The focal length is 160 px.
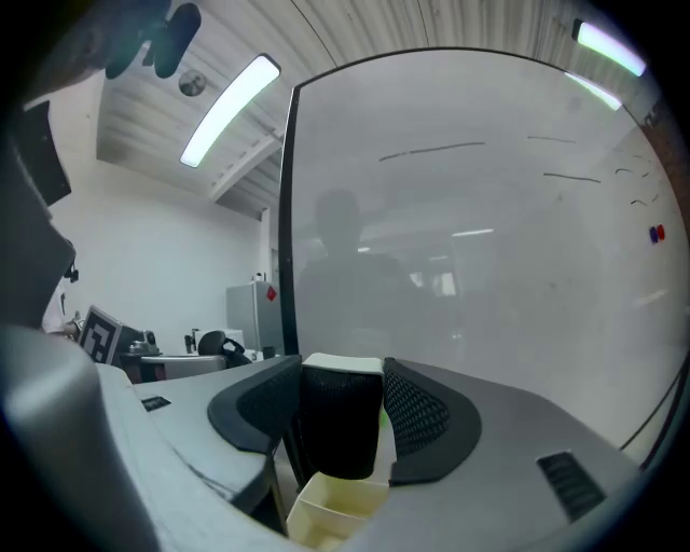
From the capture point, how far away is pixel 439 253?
0.433 feet

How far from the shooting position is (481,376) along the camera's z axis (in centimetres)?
10.4

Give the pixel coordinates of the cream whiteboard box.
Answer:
(326, 516)

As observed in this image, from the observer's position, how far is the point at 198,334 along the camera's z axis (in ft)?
4.123

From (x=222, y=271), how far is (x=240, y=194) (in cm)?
132.5

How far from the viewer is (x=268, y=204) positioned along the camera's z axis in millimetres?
2757

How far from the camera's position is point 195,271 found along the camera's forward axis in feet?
5.578

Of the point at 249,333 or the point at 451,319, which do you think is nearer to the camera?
the point at 451,319

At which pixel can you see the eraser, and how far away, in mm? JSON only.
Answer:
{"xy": [342, 426], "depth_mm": 79}

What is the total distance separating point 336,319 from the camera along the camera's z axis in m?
0.157

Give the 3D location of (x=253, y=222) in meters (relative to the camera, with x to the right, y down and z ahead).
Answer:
(-1.692, -0.952, 2.705)

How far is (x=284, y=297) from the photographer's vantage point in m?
0.182

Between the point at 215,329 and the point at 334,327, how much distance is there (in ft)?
8.183

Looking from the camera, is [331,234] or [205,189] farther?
[205,189]

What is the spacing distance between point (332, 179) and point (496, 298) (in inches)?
8.27

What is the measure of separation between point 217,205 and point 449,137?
3034 mm

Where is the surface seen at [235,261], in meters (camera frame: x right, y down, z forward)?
(-1.723, -0.201, 2.270)

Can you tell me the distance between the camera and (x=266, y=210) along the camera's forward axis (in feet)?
9.255

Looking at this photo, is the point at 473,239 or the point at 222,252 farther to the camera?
the point at 222,252
